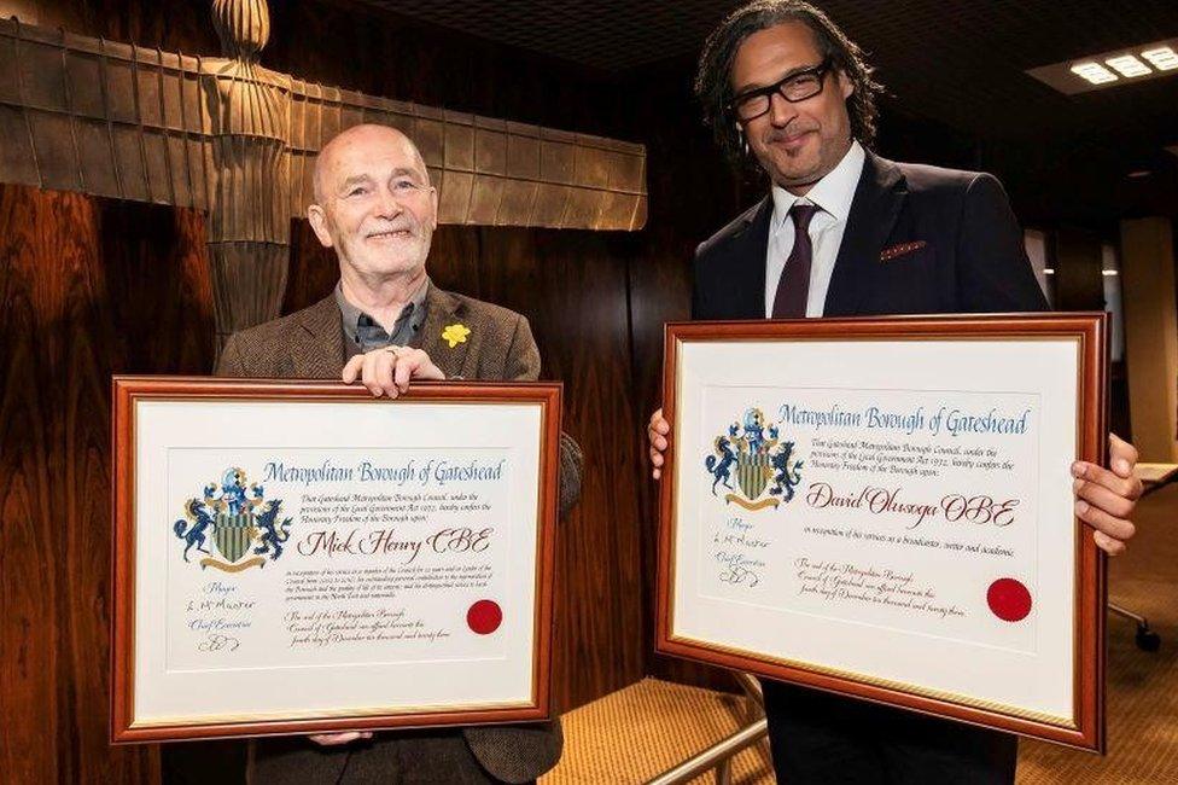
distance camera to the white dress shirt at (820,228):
1.84 m.
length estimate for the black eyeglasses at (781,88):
0.14 m.
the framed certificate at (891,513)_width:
0.54 m.
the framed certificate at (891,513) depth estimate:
1.60 m.
